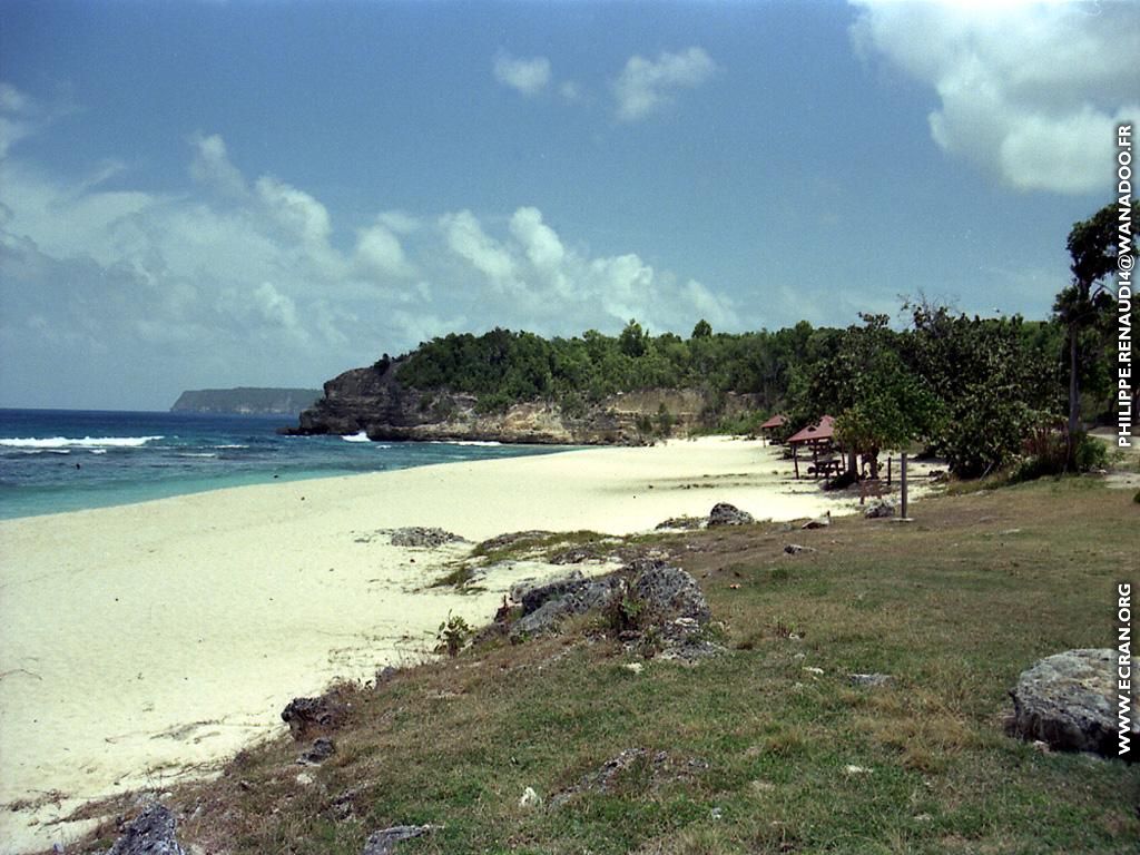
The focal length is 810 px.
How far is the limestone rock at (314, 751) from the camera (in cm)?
738.7
